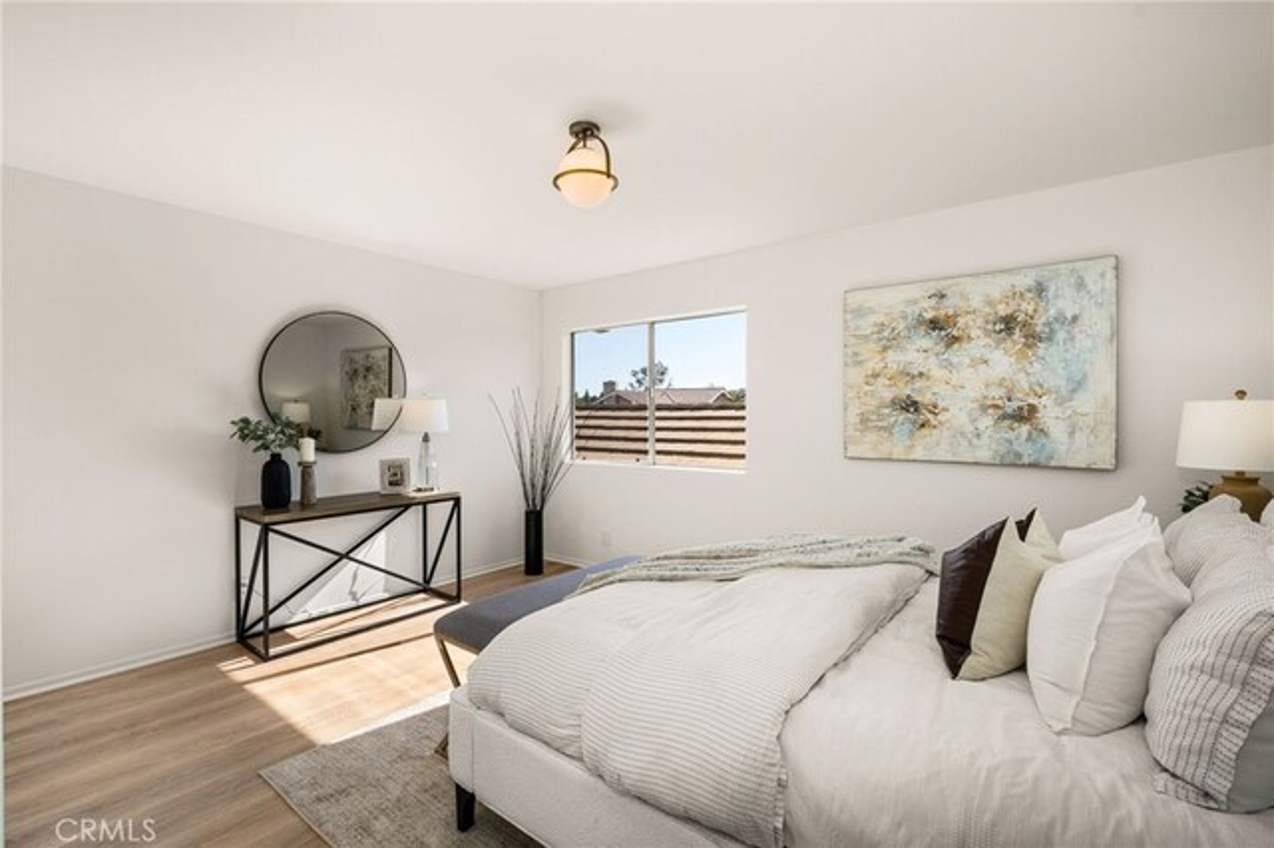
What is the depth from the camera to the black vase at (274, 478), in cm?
336.9
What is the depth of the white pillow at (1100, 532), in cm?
180.9
